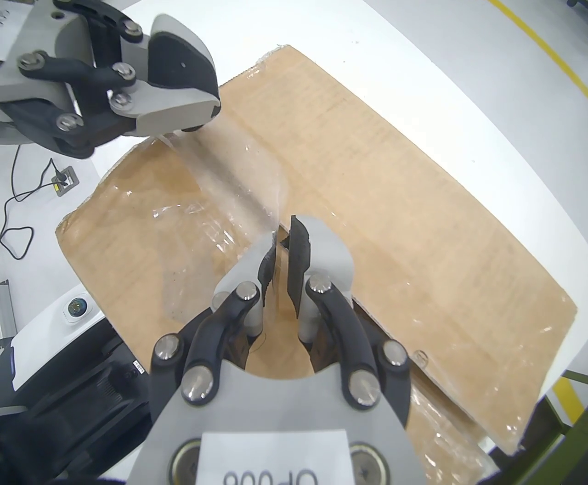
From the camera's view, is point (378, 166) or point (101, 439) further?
point (101, 439)

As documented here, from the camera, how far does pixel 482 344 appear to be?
4.99 inches

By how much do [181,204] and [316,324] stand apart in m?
0.123

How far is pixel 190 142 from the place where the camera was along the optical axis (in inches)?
6.37

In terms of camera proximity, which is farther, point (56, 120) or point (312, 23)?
point (312, 23)

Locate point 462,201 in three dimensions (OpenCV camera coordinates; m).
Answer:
(0.128, -0.024, 0.148)

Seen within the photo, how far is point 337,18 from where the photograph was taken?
390 mm

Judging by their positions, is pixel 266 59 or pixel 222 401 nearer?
pixel 222 401

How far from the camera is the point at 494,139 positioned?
0.334 m

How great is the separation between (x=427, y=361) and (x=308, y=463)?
0.120m

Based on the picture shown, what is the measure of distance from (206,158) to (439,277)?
0.586ft

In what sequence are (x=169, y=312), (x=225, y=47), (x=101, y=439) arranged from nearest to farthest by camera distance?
1. (x=169, y=312)
2. (x=225, y=47)
3. (x=101, y=439)

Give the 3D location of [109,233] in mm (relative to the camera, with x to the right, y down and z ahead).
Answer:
(-121, -2, 152)

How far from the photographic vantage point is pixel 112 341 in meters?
0.619

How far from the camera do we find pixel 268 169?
0.514 ft

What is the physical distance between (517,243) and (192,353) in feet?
0.689

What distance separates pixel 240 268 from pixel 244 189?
0.073 meters

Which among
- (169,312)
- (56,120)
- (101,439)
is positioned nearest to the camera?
(56,120)

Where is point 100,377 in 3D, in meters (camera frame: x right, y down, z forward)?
(-0.500, 0.390, 0.579)

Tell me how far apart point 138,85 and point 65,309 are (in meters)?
0.698

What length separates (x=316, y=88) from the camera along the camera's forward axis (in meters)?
0.170

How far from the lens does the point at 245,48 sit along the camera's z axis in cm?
38.0

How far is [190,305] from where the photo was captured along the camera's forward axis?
0.464ft
